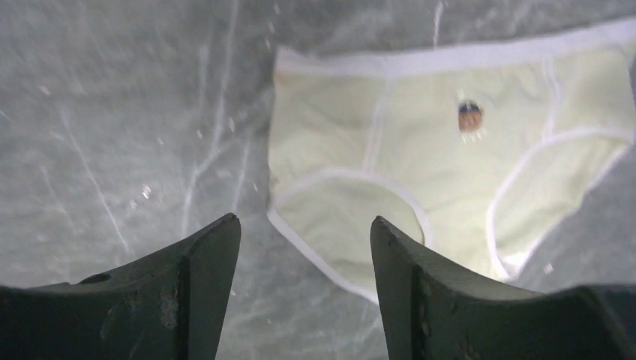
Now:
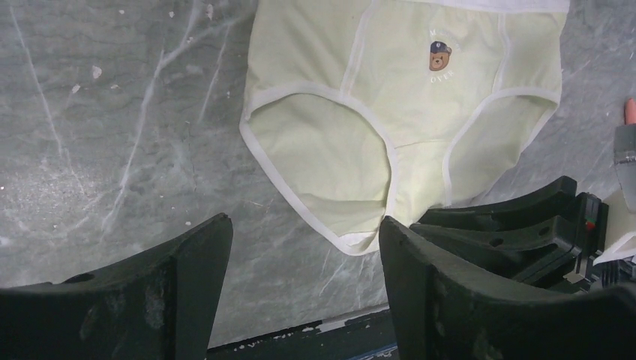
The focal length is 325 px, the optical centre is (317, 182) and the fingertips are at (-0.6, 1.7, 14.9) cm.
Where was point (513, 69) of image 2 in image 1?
[567, 113]
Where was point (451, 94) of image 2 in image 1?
[488, 151]
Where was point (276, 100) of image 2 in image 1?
[298, 186]
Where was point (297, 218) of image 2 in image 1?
[330, 281]
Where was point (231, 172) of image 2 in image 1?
[266, 250]
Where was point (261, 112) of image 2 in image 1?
[285, 197]
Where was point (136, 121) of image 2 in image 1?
[180, 220]
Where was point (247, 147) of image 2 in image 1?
[274, 227]
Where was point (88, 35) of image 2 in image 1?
[137, 164]
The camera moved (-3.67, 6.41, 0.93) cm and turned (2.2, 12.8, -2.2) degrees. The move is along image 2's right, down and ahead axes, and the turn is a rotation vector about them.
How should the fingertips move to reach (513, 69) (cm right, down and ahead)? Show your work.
Match in image 1: (567, 113)
Lens distortion: small
Without the rotation = (567, 113) rotated by (-2.2, -12.8, 2.2) degrees = (468, 141)
Parallax in y = 141 - 69 = 72 px
Pixels from centre = 141 - 182 = -41 px
Depth = (focal length * move down - pixels from centre * move ahead) / parallax = (325 * 6.41 - (-41) * 0.93) / 72 = (2083.25 - (-38.13)) / 72 = 2121.38 / 72 = 29.5 cm
Right of the camera ≈ 18.1 cm
Down from the camera ≈ -10.3 cm
From the fingertips = (right, down, depth) - fingertips = (18.1, -10.3, 29.5) - (-0.6, 1.7, 14.9) = (18.7, -12.0, 14.6) cm
Between the fingers? no
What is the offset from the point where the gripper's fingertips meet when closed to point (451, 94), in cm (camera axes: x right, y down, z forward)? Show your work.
Match in image 1: (488, 151)
Lens distortion: small
Without the rotation = (488, 151) rotated by (-2.2, -12.8, 2.2) degrees = (404, 170)
Parallax in y = 170 - 94 = 76 px
Pixels from centre = 170 - 182 = -12 px
Depth = (focal length * move down - pixels from centre * move ahead) / parallax = (325 * 6.41 - (-12) * 0.93) / 76 = (2083.25 - (-11.16)) / 76 = 2094.41 / 76 = 27.6 cm
Right of the camera = (x - centre x) * depth / focal length = (451 - 317) * 27.6 / 325 = 11.4 cm
Down from the camera = (y - centre y) * depth / focal length = (94 - 182) * 27.6 / 325 = -7.5 cm
From the fingertips = (right, down, depth) - fingertips = (11.4, -7.5, 27.6) - (-0.6, 1.7, 14.9) = (12.0, -9.2, 12.7) cm
Between the fingers? no
